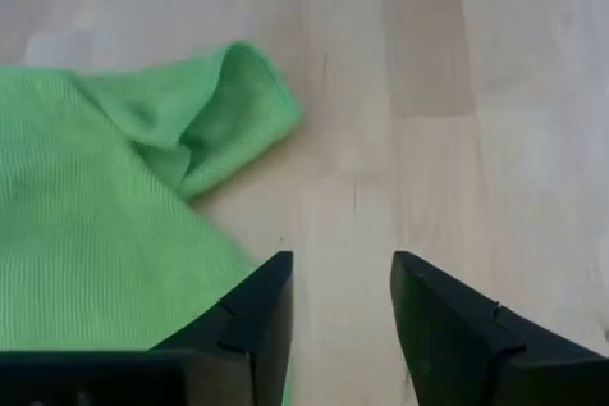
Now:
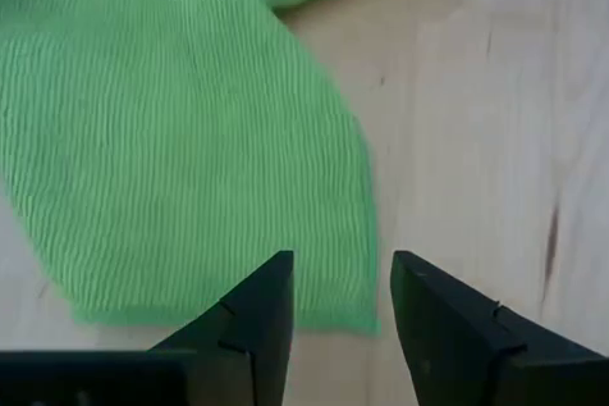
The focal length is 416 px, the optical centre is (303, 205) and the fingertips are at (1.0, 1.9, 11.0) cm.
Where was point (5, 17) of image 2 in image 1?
out of view
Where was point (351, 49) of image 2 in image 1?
[253, 218]
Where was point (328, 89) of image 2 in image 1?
[237, 255]
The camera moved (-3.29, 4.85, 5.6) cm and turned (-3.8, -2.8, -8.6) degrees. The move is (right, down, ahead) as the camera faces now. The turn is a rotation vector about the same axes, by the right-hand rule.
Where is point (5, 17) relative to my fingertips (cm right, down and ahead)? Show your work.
Match in image 1: out of view, so can't triangulate
Depth ≈ 15.1 cm
Right of the camera ≈ -11.0 cm
Down from the camera ≈ -6.9 cm
From the fingertips = (right, down, depth) − fingertips = (-11.0, -6.9, 15.1) − (1.0, 1.9, 11.0) = (-12.0, -8.8, 4.1) cm
If I closed now, would that point be between the fingertips? no
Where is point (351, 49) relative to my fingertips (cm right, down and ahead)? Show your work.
Match in image 1: (253, 218)
Lens distortion: small
Without the rotation = (253, 218) rotated by (3.8, 2.8, 8.6) degrees = (274, 184)
Disparity in y = 184 − 49 = 135 px
Pixels from centre = 184 − 205 = -21 px
Depth = (focal length × move down − pixels from centre × move ahead) / disparity = (416 × 4.85 − (-21) × 5.6) / 135 = (2017.6 − (-117.6)) / 135 = 2135.2 / 135 = 15.8 cm
Right of the camera = (x − centre x) × depth / focal length = (351 − 303) × 15.8 / 416 = 1.8 cm
Down from the camera = (y − centre y) × depth / focal length = (49 − 205) × 15.8 / 416 = -5.9 cm
From the fingertips = (right, down, depth) − fingertips = (1.8, -5.9, 15.8) − (1.0, 1.9, 11.0) = (0.8, -7.8, 4.8) cm
If I closed now, would that point be between the fingertips? no
